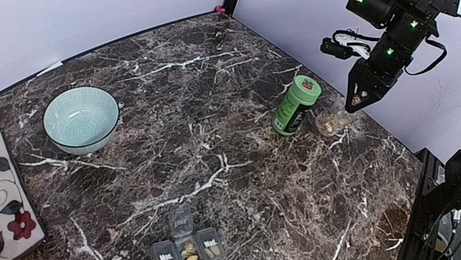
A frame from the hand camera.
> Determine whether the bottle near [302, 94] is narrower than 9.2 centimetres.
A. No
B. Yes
B
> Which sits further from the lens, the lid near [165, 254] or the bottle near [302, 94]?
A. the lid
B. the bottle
B
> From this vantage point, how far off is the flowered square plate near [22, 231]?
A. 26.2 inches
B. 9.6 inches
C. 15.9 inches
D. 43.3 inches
B
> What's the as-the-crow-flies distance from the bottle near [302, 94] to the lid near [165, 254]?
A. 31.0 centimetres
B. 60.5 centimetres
A
